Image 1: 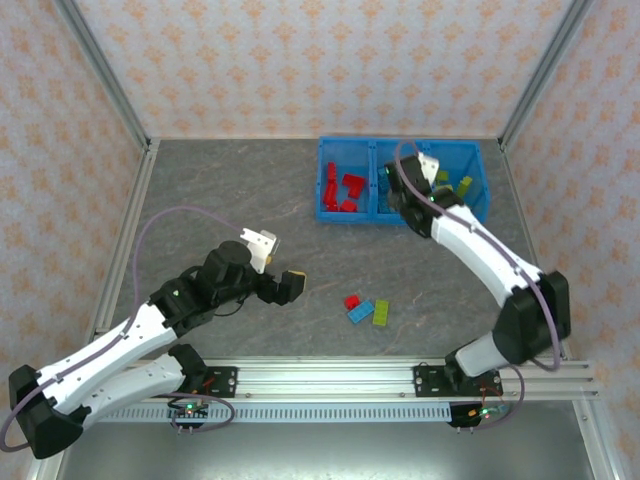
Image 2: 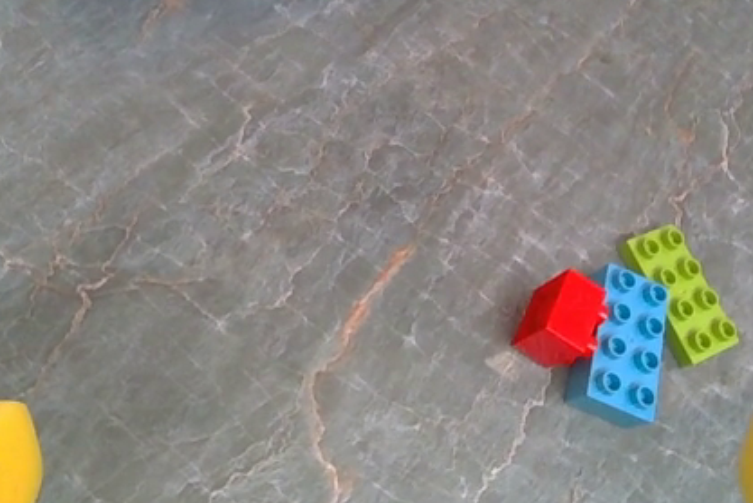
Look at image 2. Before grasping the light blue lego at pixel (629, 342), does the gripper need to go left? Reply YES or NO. NO
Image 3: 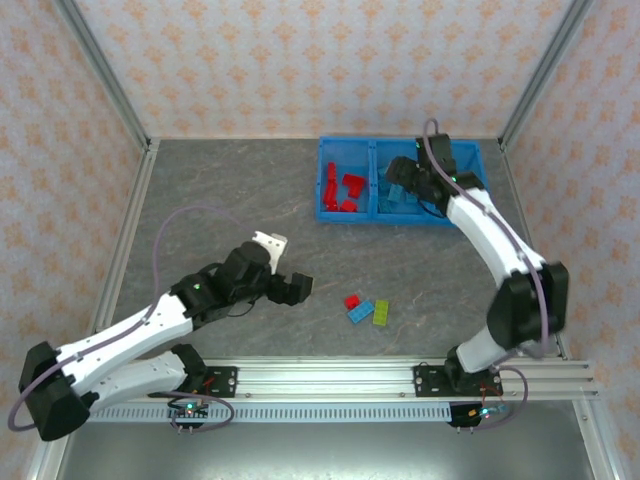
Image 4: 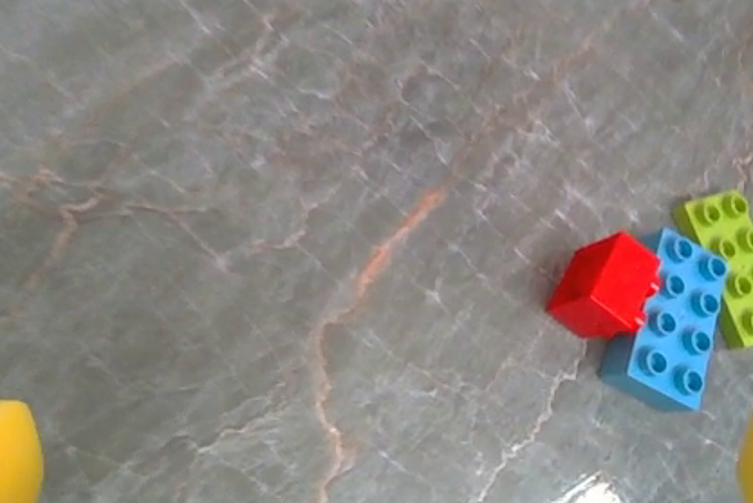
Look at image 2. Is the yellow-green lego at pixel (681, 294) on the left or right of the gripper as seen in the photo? right
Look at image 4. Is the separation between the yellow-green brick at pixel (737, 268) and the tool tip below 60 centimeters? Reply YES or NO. YES
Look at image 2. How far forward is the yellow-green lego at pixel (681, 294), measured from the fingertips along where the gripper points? 21.3 centimeters
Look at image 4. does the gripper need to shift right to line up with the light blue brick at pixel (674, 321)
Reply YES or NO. YES
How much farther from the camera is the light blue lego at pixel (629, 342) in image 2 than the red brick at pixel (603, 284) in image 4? 5.3 centimeters
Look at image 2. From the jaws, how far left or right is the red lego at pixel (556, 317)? 6.8 centimeters to the right
